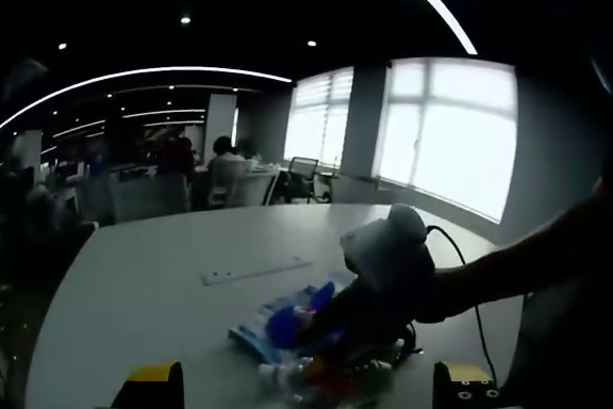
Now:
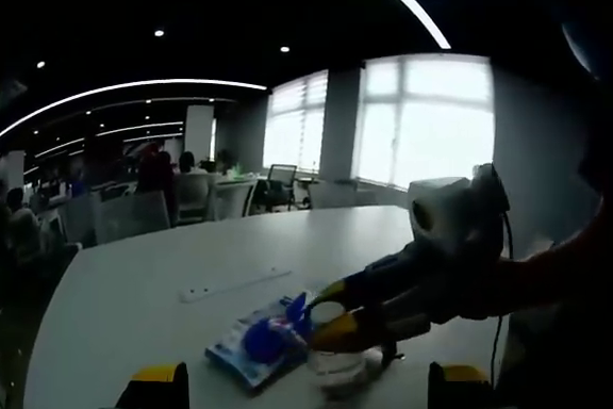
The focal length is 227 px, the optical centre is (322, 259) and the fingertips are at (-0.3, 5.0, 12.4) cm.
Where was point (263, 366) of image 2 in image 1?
[286, 352]
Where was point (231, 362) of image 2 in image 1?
[255, 345]
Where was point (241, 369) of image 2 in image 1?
[264, 352]
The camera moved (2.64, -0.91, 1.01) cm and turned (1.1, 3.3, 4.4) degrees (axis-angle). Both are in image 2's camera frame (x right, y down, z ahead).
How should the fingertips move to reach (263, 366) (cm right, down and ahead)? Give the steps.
Same point in image 1: (286, 352)
Lens distortion: too large to triangulate
Depth by eye: about 31.1 cm
Right of the camera: about -9.0 cm
Down from the camera: about 16.5 cm
From the fingertips = (right, down, depth) - fingertips = (-9.0, 16.5, 31.1) - (-0.3, 5.0, 12.4) = (-8.7, 11.5, 18.7) cm
Between the fingers? no
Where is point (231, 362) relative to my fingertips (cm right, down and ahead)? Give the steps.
Same point in image 1: (255, 345)
Lens distortion: too large to triangulate
Depth by eye: about 30.8 cm
Right of the camera: about -14.2 cm
Down from the camera: about 16.2 cm
From the fingertips = (right, down, depth) - fingertips = (-14.2, 16.2, 30.8) - (-0.3, 5.0, 12.4) = (-13.9, 11.2, 18.4) cm
Between the fingers? no
